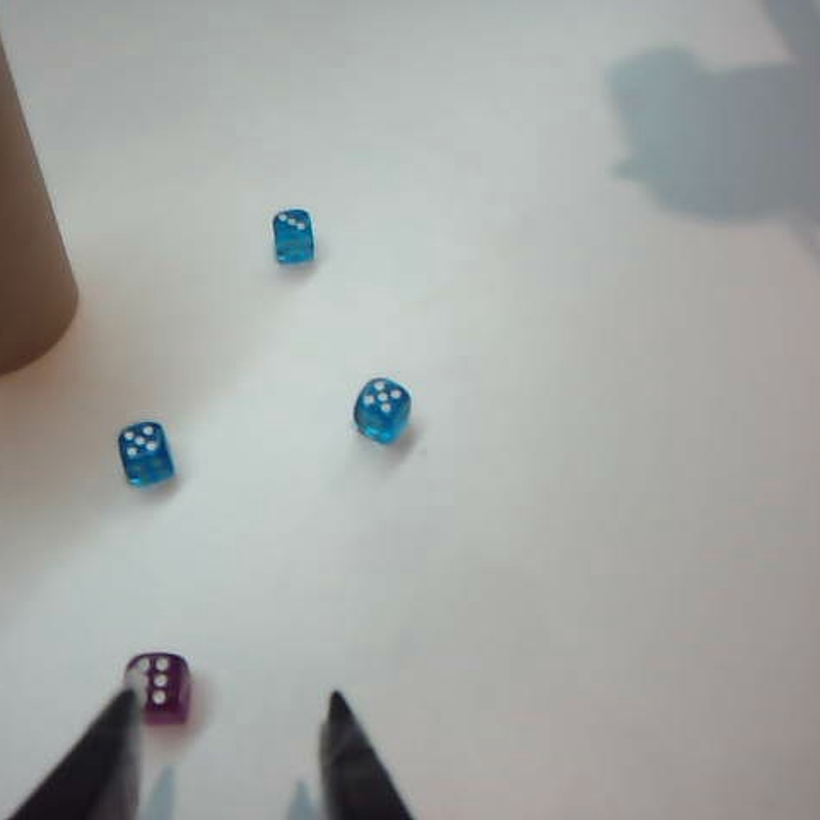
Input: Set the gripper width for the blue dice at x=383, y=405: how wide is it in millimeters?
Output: approximately 15 millimeters
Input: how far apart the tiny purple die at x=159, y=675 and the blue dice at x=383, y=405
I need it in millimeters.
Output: approximately 82 millimeters
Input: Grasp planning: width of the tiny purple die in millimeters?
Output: approximately 11 millimeters
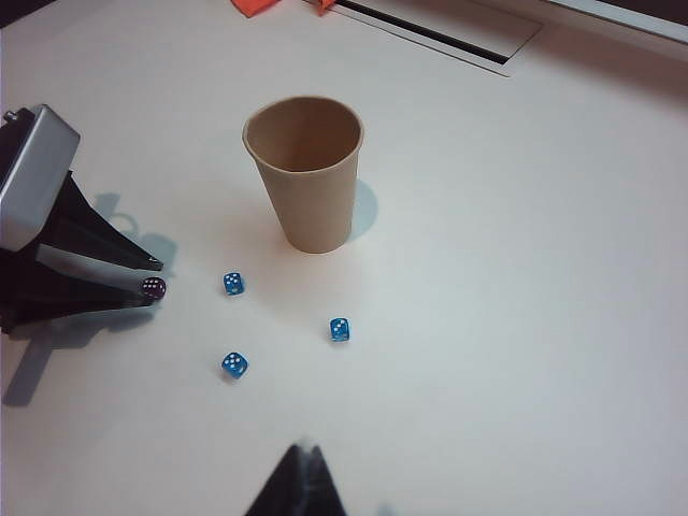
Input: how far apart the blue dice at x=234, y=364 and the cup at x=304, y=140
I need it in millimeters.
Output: approximately 163 millimeters
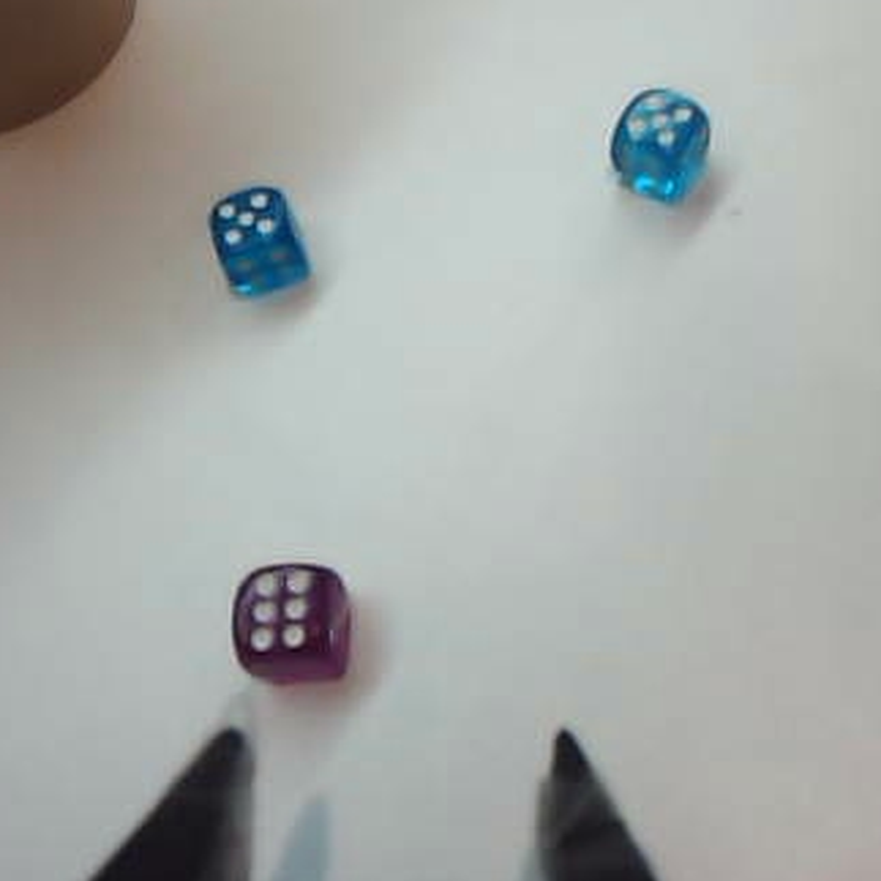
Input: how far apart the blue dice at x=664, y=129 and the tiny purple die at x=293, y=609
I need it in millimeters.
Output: approximately 84 millimeters
